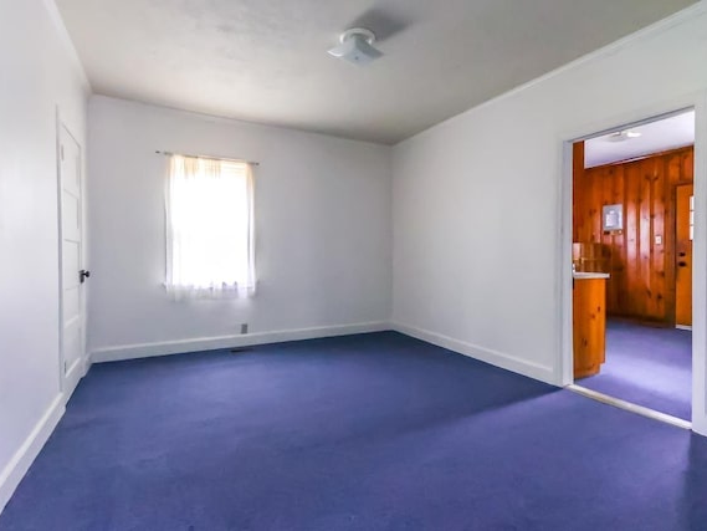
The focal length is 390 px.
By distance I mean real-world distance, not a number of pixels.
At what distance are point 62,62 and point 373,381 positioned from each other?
3.43 meters

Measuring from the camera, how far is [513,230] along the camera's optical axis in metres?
3.70

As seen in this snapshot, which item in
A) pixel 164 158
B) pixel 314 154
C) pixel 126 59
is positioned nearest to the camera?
pixel 126 59

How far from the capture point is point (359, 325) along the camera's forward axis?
217 inches

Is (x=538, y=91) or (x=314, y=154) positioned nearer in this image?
(x=538, y=91)

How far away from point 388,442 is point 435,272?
2760mm

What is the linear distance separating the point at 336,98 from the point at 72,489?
3587mm

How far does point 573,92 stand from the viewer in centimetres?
314

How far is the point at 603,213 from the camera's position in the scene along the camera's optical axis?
7.02 m

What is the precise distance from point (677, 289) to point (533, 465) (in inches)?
221

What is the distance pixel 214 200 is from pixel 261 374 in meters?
2.07

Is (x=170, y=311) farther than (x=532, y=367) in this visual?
Yes

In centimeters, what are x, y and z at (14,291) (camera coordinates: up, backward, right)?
(-13, -199, -167)

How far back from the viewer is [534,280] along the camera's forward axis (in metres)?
3.49

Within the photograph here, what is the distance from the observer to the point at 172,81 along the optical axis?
3.59 m

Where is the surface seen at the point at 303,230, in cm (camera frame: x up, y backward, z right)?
(45, -511, -64)

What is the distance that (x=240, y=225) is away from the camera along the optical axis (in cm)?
468

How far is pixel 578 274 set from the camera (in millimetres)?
3538

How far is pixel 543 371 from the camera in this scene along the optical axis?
340cm

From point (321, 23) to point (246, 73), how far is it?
3.38 ft

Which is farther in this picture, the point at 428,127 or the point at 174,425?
the point at 428,127

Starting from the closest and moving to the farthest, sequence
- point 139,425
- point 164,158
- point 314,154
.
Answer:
point 139,425
point 164,158
point 314,154

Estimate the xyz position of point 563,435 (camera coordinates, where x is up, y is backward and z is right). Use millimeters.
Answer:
(-1056, -2410, 1304)
